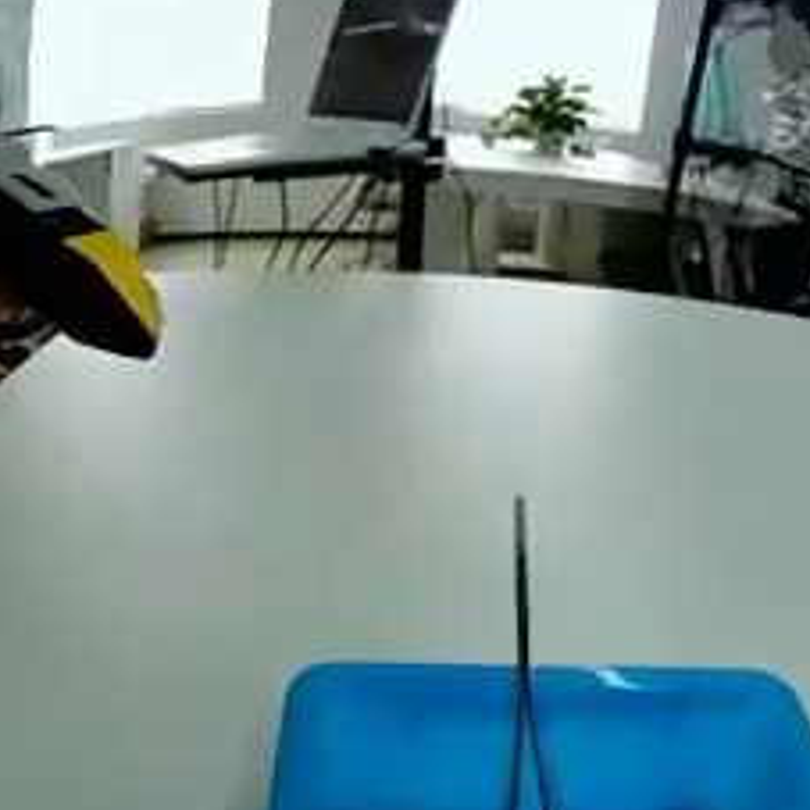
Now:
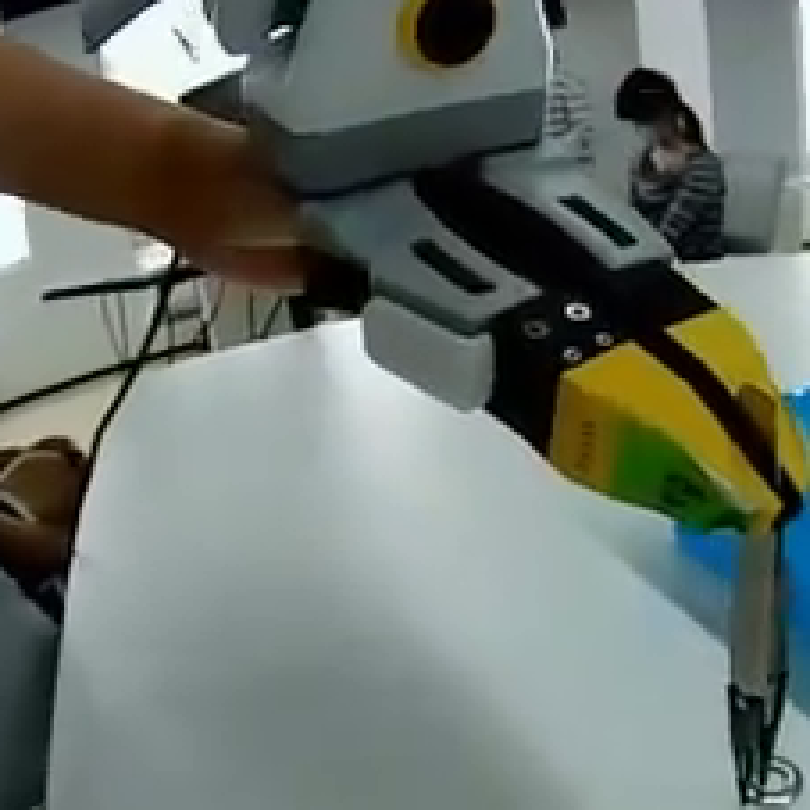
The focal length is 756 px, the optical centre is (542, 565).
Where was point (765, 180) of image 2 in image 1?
out of view
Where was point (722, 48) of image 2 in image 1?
out of view
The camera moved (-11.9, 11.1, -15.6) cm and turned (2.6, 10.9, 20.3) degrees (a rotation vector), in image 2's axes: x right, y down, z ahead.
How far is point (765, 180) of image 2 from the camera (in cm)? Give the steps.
Same point in image 1: out of view, so can't triangulate
Depth by eye ≈ 211.6 cm
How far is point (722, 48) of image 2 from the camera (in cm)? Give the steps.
Same point in image 1: out of view, so can't triangulate
Depth by eye ≈ 348.3 cm
